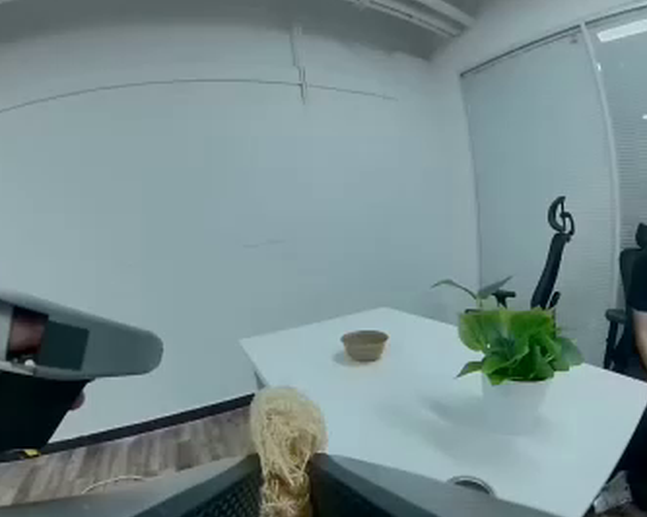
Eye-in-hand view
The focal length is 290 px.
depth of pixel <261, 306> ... 1.82 m.
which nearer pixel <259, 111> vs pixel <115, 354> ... Pixel <115, 354>.
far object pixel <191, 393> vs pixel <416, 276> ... Pixel <416, 276>.
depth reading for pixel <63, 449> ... 1.20 m.
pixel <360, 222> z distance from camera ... 2.13 m.
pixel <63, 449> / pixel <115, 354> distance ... 2.21 m.
